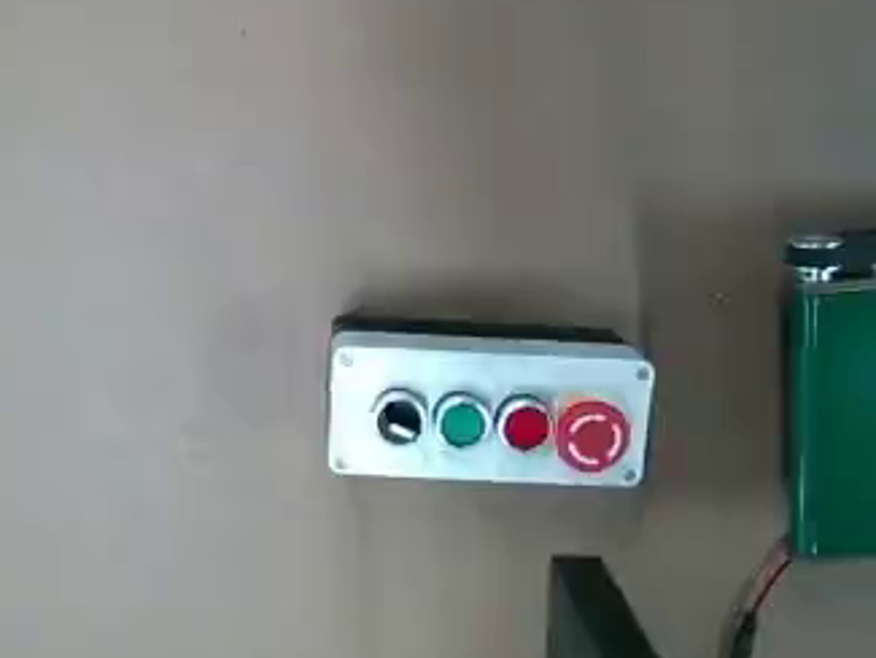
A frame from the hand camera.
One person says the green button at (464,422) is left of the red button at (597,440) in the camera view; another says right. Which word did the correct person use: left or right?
left

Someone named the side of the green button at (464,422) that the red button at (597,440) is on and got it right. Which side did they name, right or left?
right

